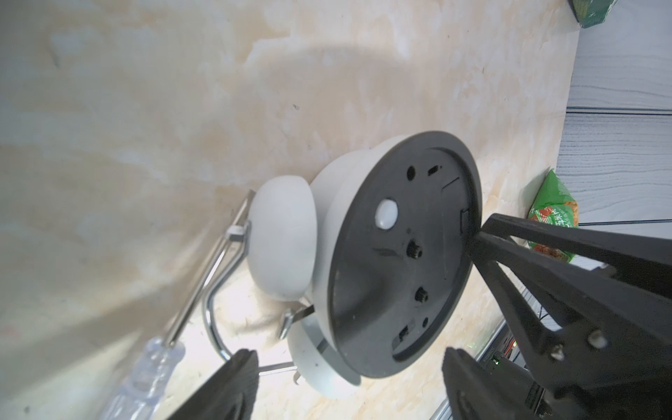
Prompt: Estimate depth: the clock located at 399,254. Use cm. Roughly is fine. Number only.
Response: 10

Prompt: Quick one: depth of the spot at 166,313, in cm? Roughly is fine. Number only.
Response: 10

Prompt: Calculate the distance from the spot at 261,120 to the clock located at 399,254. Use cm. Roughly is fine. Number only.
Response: 8

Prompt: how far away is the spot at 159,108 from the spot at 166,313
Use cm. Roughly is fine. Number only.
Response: 8

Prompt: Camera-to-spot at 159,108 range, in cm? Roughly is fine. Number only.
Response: 8

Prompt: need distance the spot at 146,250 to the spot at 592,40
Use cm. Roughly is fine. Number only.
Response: 57

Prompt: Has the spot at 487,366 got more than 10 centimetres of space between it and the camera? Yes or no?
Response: yes

